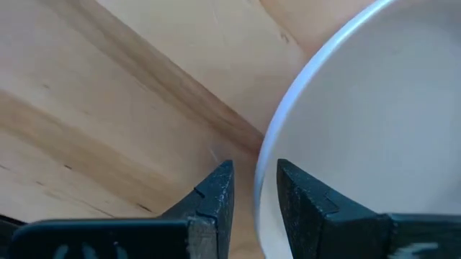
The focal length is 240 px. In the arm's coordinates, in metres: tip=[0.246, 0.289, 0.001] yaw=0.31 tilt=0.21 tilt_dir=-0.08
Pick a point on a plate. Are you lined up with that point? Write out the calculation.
Plate: at (365, 125)
Spot straight below the gripper: (256, 167)
Gap right in the image ≈ 0.062 m
Gap up in the image ≈ 0.013 m
Image right, in the arm's axes = (cos(yaw), sin(yaw)) = (cos(0.31), sin(0.31)) = (0.952, 0.305)
Image up, in the arm's axes = (-sin(yaw), cos(yaw)) = (-0.305, 0.952)
Move = gap right × image right + gap up × image up = 0.062 × (0.952, 0.305) + 0.013 × (-0.305, 0.952) = (0.055, 0.031) m
New position = tip + move = (0.246, 0.289) + (0.055, 0.031) = (0.301, 0.320) m
Distance to move = √(0.055² + 0.031²) = 0.063 m
Lined up (within 0.02 m)? 0.063 ≥ 0.02, so no
